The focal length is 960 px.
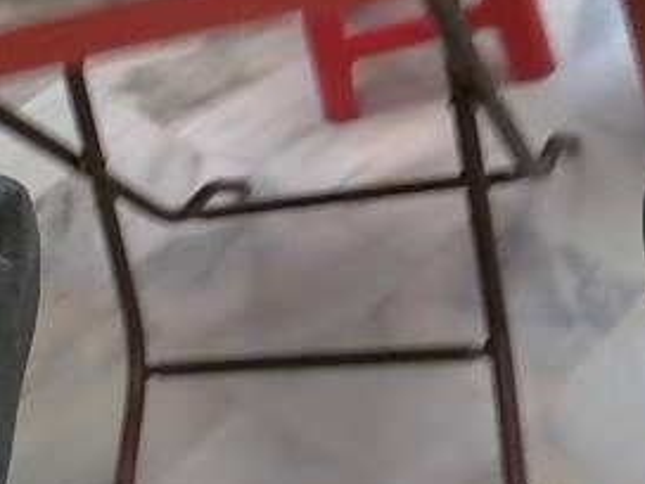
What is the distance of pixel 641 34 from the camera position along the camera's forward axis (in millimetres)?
1048

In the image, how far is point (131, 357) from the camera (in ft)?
3.148

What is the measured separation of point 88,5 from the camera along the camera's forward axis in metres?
0.280

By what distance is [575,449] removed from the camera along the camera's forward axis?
91.9 cm

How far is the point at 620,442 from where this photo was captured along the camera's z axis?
91.2cm
